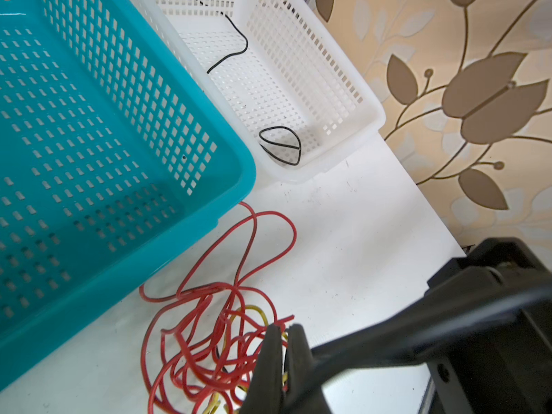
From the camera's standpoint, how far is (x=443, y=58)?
1.492 feet

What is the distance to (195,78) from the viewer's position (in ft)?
0.69

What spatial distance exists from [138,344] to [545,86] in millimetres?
675

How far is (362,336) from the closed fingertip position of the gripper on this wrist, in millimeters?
33

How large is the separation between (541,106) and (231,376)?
61.3 cm

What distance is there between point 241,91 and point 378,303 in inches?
14.62

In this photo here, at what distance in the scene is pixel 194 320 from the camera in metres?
0.22

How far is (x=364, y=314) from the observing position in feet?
1.04

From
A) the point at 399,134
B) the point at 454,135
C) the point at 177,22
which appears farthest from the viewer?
the point at 399,134

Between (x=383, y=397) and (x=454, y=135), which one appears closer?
(x=383, y=397)

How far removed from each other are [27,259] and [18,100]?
0.15 meters

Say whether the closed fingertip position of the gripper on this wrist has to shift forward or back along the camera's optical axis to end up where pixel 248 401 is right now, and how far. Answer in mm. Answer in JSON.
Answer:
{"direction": "back", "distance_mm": 34}

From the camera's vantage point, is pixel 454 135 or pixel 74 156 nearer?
pixel 74 156

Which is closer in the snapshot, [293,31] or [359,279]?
[359,279]

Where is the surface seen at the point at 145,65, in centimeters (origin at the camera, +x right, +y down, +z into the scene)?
(-11.8, -12.0, 21.4)

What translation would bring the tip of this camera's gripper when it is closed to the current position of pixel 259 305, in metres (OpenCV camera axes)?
(-0.021, 0.052, 0.167)

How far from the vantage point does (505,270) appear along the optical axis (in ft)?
0.32

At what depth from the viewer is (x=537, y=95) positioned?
38.3cm

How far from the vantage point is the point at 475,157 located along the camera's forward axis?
47.7 centimetres

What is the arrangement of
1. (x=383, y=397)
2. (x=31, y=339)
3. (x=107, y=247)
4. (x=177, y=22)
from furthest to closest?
(x=177, y=22), (x=383, y=397), (x=107, y=247), (x=31, y=339)

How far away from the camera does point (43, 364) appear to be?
0.18 m

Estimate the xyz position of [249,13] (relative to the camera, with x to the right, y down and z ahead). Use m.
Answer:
(-0.047, -0.324, 0.414)

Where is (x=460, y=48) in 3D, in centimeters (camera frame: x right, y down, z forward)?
(35.9, -28.8, 43.1)

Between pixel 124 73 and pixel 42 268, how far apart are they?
0.18 meters

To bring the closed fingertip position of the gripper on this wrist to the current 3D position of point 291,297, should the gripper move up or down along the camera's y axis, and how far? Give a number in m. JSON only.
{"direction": "down", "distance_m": 0.053}

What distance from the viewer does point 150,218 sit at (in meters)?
0.24
